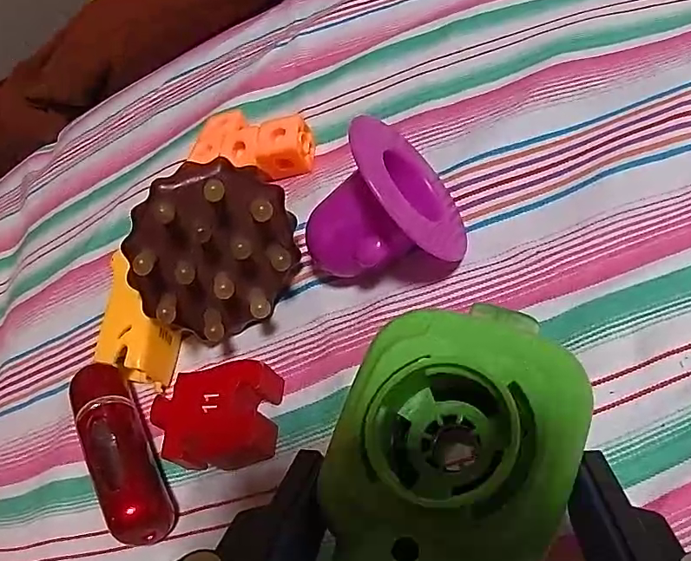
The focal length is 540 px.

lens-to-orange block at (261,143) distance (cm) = 23.1
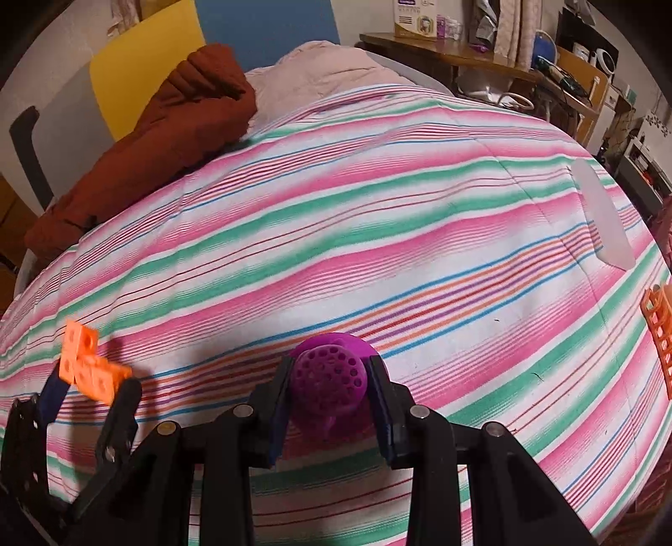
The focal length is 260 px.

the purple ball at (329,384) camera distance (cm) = 9.6
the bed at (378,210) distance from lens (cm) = 19.0
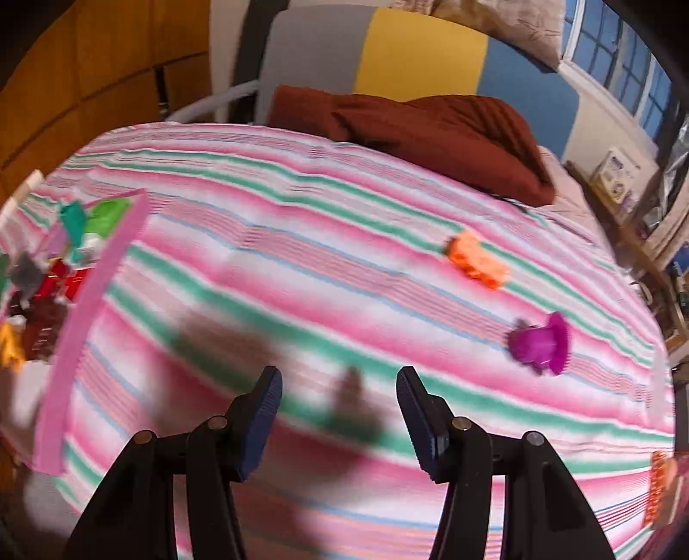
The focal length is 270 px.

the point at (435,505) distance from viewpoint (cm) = 12.1
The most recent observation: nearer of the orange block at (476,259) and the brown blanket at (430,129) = orange block
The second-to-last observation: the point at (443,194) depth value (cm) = 19.2
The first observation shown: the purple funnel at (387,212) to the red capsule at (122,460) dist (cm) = 12.2
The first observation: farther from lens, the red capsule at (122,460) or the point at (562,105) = point at (562,105)
